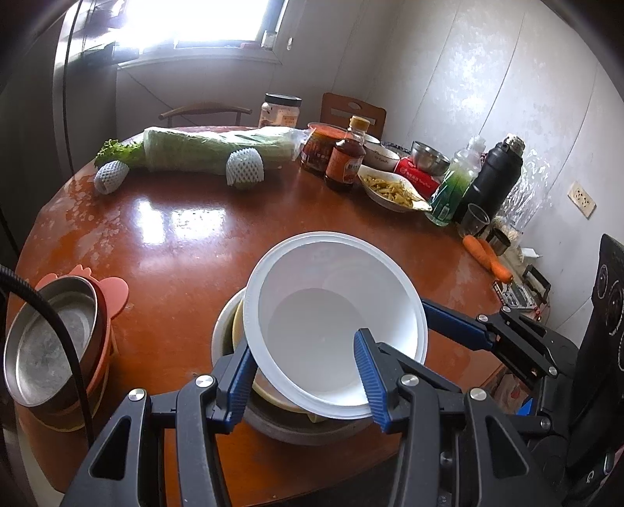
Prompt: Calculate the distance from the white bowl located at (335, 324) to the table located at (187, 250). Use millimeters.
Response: 200

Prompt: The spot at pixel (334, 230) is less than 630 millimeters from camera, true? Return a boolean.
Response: True

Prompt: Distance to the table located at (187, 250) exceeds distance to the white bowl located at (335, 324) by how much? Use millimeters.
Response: 92

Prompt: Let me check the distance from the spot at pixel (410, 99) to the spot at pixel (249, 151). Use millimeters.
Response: 1185

